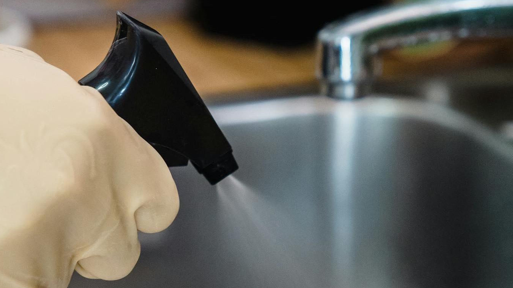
Tell me the width of the black spray nozzle in the real world.
1.1 in
